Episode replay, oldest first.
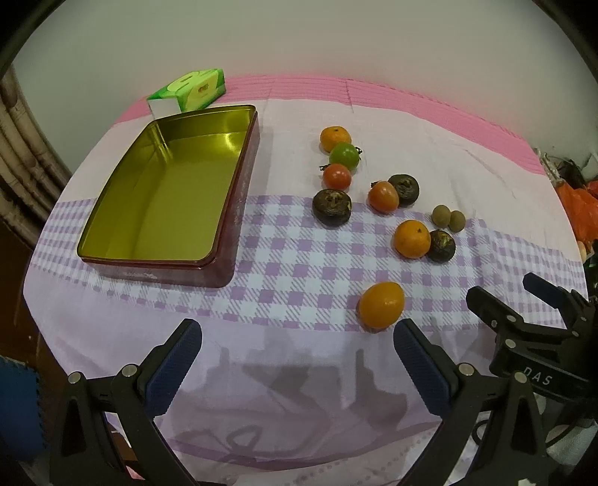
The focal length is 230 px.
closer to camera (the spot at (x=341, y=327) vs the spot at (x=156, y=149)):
spot at (x=341, y=327)
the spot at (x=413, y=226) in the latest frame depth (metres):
0.202
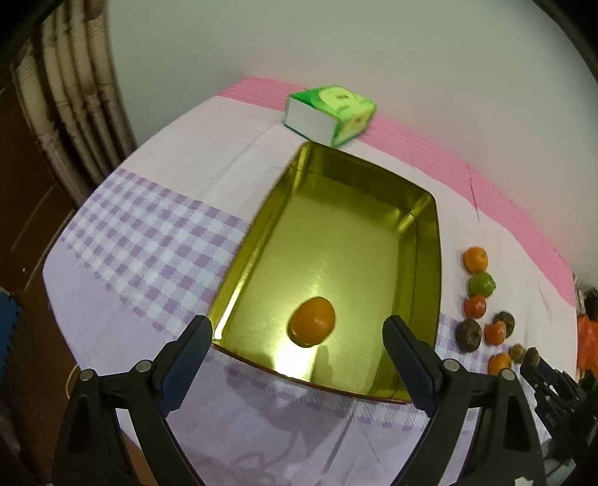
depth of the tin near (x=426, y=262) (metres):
0.223
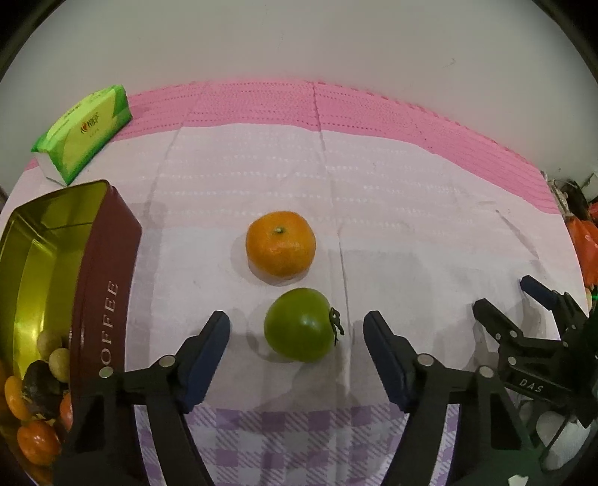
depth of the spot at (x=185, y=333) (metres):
0.121
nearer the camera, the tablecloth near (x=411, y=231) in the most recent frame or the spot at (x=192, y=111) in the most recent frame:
tablecloth near (x=411, y=231) in the most recent frame
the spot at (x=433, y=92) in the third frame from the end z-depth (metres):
0.396
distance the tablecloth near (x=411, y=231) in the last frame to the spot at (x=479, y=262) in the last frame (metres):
0.083
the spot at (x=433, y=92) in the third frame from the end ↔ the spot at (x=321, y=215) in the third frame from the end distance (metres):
0.516
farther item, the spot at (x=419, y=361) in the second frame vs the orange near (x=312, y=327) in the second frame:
orange near (x=312, y=327) in the second frame
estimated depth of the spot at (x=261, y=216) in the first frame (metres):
0.237
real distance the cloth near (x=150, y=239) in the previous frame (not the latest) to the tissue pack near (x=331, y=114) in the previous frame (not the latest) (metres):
0.278
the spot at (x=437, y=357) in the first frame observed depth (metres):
0.069
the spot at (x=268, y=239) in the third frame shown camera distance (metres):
0.121
